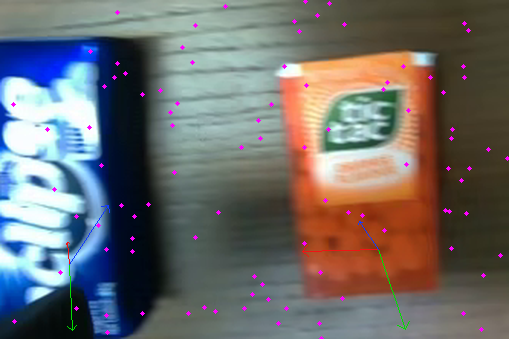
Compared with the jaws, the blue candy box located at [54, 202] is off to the left.
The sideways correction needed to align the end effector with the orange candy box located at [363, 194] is one centimetre to the right.
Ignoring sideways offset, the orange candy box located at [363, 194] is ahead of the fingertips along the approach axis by four centimetres.
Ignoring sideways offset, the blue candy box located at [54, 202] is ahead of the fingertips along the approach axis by three centimetres.
